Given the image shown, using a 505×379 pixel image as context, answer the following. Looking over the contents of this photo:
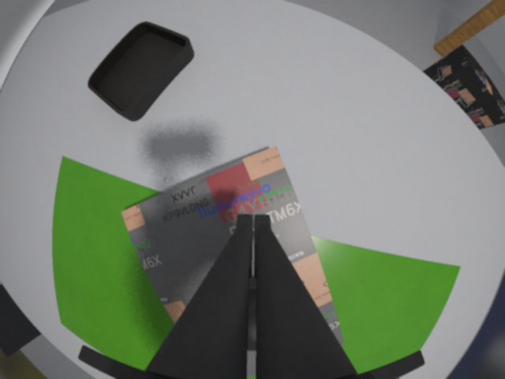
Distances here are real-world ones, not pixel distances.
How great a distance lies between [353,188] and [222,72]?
18.9 centimetres

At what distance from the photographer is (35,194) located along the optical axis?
7.34 inches

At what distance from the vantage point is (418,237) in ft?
0.648

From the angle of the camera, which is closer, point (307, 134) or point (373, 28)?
point (307, 134)

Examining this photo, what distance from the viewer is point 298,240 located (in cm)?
17.6

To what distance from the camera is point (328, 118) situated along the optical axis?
19.6 cm

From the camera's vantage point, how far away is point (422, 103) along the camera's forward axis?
7.87 inches

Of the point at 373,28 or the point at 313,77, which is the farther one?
the point at 373,28

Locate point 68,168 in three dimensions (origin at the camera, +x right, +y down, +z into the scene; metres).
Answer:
(-0.247, -0.028, 0.188)

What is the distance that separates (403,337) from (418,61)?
6.892 feet

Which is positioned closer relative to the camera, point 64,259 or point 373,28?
point 64,259

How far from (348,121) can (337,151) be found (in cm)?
4.0

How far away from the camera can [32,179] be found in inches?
7.34

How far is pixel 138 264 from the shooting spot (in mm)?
189

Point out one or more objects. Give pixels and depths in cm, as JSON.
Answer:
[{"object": "book", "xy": [207, 220], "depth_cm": 17.4}, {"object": "tray", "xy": [140, 69], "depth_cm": 18.9}]

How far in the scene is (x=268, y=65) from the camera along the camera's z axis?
0.641 ft

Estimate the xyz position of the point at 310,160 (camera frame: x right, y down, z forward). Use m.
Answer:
(0.058, -0.029, 0.195)

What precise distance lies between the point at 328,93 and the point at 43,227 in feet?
1.465
